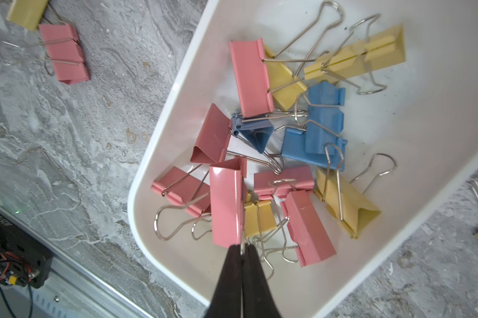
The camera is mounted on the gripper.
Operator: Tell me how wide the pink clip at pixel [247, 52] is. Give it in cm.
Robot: 2.4 centimeters
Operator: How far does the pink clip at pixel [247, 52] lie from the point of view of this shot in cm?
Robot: 13.2 centimeters
